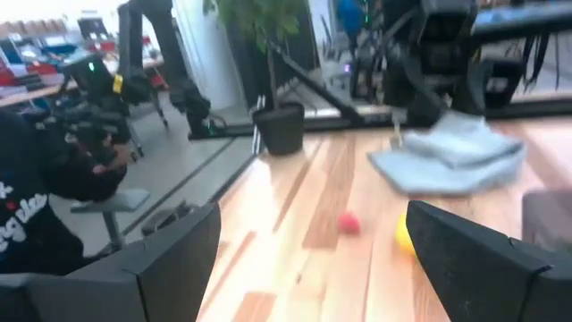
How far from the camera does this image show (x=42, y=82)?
8.144ft

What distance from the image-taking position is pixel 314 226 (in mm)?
412

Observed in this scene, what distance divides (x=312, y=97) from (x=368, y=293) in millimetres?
498

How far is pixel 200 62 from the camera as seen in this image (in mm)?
3851

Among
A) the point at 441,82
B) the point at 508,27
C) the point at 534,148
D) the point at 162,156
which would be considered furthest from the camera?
the point at 162,156

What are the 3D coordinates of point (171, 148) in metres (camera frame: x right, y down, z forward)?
(-1.387, -0.171, 3.479)

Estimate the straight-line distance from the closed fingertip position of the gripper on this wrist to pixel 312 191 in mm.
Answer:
389

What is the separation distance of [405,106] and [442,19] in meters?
0.098

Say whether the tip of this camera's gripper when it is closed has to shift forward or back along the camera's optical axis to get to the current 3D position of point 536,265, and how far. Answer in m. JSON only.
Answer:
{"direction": "back", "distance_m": 0.049}

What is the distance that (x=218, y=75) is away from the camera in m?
3.939

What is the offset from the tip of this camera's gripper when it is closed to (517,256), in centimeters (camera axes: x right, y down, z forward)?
(4.1, 0.2, -4.5)

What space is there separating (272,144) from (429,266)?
551 millimetres

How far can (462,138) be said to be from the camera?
0.526m

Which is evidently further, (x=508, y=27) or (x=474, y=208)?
(x=508, y=27)

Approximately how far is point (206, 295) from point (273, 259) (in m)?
0.089

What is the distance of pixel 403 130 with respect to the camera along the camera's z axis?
648mm

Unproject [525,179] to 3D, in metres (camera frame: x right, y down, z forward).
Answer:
(0.344, 0.023, 0.415)

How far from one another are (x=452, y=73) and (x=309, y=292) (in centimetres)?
29.1

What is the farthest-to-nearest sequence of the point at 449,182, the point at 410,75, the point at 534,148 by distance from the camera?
the point at 534,148, the point at 449,182, the point at 410,75

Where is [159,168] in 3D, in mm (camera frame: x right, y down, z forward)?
(-1310, 55, 2985)

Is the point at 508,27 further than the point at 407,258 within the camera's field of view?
Yes

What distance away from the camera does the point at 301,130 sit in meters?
0.641

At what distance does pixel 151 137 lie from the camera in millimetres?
4086

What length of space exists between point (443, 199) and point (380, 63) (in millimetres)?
218

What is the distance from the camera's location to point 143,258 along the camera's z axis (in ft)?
0.212

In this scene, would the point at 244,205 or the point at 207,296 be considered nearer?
the point at 207,296

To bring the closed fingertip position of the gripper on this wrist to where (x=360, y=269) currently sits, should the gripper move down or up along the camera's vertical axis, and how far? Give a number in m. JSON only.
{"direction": "down", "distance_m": 0.102}
